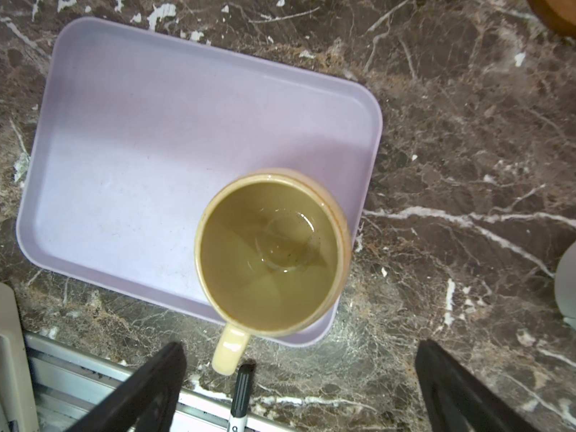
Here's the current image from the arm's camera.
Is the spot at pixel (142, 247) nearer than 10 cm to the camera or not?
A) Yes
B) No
B

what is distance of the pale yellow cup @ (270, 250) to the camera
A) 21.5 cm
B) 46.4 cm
A

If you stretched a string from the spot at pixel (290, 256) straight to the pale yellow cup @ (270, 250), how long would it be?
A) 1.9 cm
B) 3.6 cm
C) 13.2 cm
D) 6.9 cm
A

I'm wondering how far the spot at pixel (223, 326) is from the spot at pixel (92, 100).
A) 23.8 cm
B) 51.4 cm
A

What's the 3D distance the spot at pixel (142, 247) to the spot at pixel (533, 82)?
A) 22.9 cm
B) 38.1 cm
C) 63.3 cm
B

